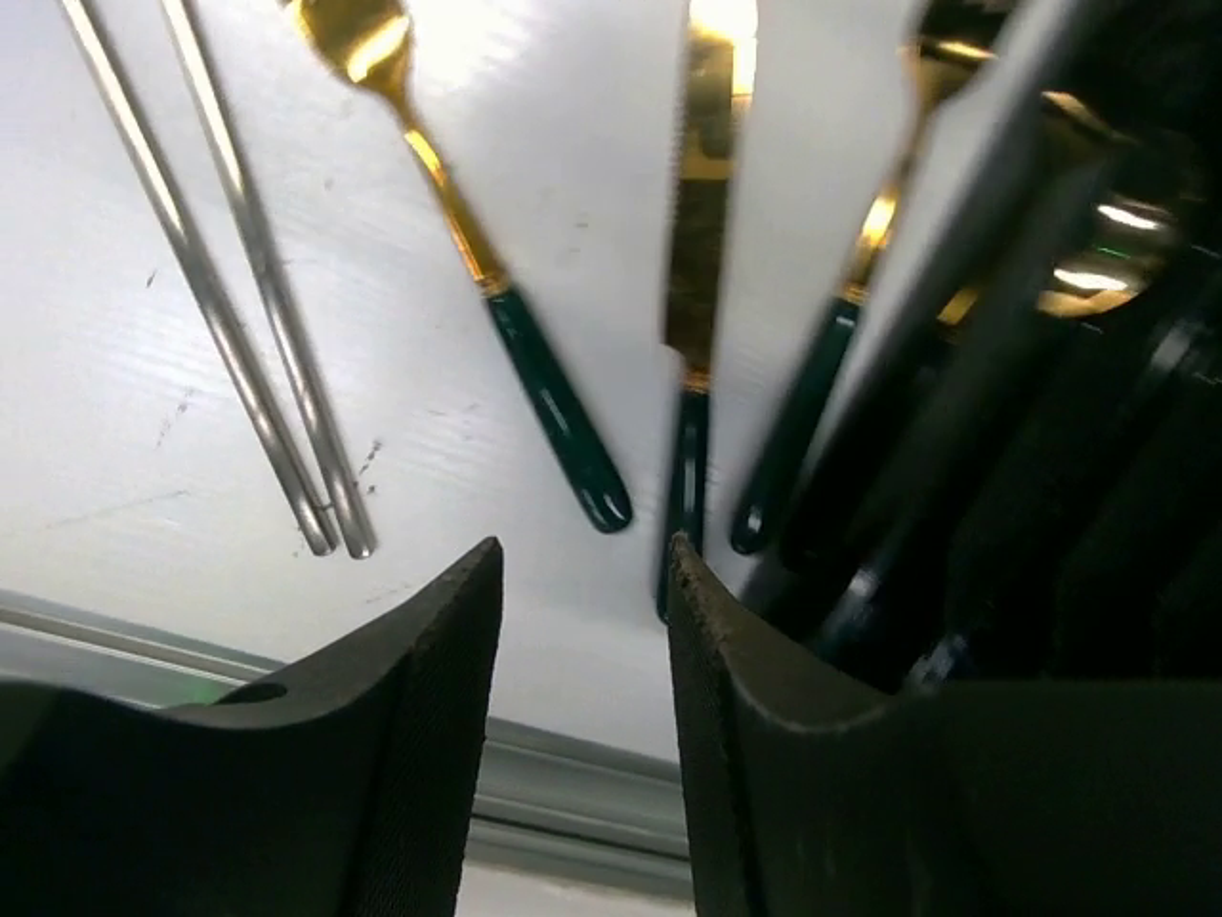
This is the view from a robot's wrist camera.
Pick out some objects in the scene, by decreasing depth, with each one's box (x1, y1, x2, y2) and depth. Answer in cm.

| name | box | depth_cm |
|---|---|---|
| silver metal chopstick | [162, 0, 374, 558] | 19.6 |
| silver metal chopstick | [61, 0, 336, 556] | 18.2 |
| green handled gold knife | [657, 0, 758, 621] | 17.9 |
| green handled gold spoon | [286, 0, 632, 533] | 17.4 |

